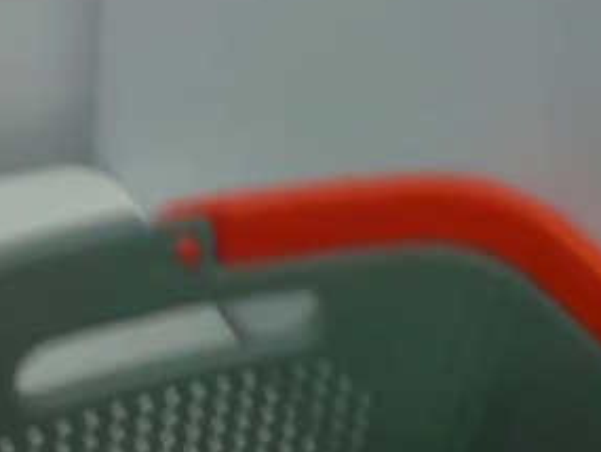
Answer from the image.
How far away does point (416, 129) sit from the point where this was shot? 51.7 cm
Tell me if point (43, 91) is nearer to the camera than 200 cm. yes
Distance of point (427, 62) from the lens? 50.4 cm
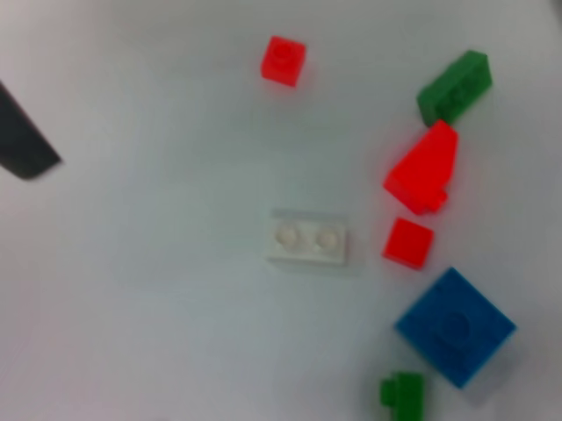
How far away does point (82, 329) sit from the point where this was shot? 21.1 cm
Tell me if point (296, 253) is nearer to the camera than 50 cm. yes
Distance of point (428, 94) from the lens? 21.6 cm
